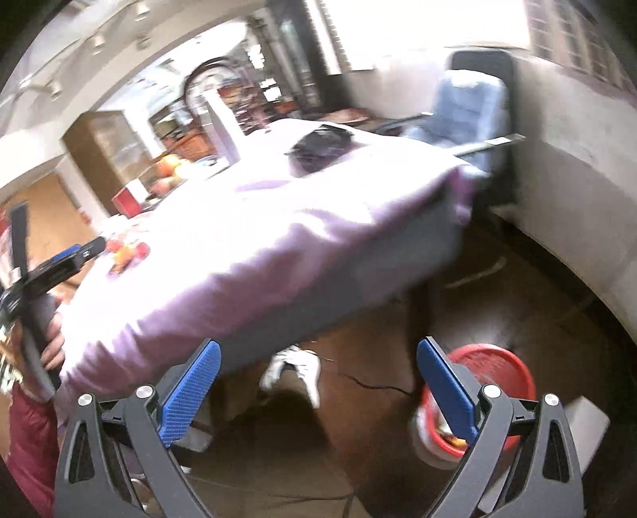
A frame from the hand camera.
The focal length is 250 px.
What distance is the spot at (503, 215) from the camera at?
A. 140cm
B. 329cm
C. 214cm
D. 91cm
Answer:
D
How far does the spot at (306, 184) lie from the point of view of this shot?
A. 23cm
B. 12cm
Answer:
A
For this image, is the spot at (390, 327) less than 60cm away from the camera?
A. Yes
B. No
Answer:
B
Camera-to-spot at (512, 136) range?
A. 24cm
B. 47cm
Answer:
B
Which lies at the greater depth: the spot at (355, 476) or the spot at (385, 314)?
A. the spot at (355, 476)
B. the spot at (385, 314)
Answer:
B
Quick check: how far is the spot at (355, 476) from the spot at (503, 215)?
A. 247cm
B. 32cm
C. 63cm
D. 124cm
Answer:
D
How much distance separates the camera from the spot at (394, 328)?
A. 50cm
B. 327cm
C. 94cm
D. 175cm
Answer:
C
